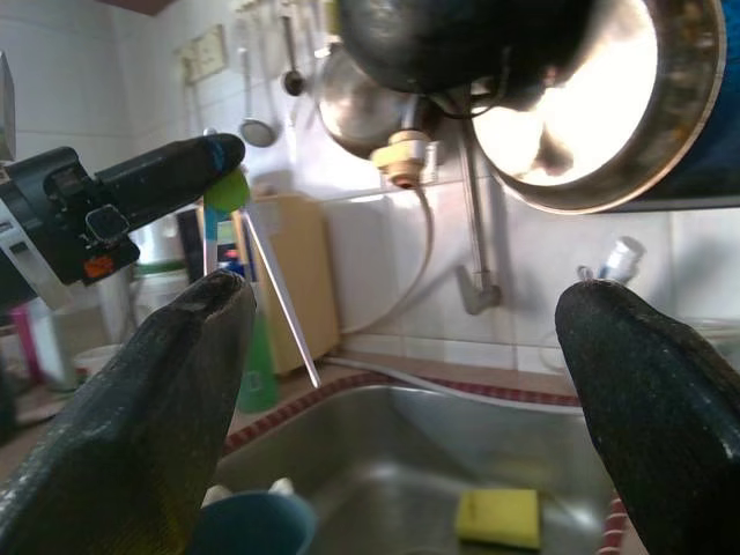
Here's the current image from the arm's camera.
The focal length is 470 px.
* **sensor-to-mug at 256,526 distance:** 26.5 cm
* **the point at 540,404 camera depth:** 55.0 cm
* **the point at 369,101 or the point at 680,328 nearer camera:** the point at 680,328
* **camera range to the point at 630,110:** 43.8 cm
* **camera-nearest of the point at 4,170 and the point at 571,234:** the point at 4,170
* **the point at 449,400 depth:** 62.7 cm
